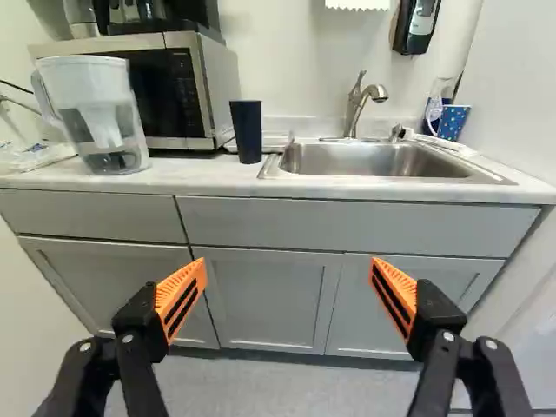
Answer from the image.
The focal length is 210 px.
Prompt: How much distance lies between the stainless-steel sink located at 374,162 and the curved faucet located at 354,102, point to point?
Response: 10.1 in

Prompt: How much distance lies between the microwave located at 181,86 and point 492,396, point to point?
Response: 30.2 in

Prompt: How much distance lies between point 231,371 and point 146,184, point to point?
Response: 32.6 in

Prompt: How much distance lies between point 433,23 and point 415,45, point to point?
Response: 3.4 in

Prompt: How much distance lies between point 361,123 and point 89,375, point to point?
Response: 42.6 in

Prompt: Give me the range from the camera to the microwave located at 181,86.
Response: 22.7 in

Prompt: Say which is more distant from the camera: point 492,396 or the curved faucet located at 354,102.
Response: The curved faucet located at 354,102

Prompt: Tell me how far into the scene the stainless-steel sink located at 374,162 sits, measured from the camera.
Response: 35.0 in

